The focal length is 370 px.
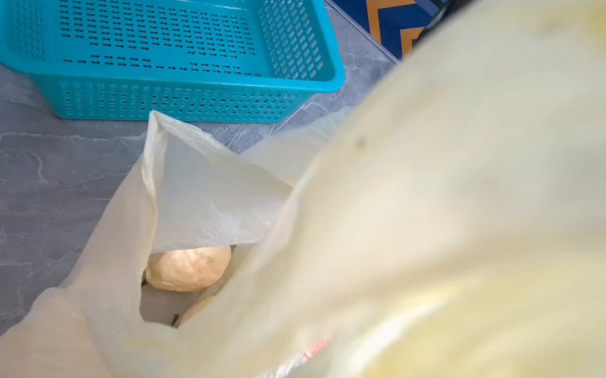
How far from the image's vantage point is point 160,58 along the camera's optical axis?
49.0 cm

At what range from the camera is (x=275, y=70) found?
1.831 feet

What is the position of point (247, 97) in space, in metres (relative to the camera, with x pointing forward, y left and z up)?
(0.427, 0.065, 0.093)

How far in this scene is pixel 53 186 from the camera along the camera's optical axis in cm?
35.9

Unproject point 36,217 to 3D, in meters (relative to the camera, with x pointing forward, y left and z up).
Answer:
(0.339, 0.263, -0.026)

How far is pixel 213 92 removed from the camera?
0.41 m

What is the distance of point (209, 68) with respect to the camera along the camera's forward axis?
518 millimetres

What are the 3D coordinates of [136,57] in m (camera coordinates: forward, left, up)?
(0.475, 0.213, 0.154)

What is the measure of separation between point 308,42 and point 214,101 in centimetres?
15.4

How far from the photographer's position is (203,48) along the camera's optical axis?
20.91 inches

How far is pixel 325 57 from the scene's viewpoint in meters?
0.48

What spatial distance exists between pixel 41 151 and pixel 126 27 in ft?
0.66

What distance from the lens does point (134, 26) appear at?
49.7cm

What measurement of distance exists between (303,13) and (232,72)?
0.12 meters

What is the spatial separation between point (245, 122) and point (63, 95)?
0.21 meters

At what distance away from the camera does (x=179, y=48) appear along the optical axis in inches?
20.15
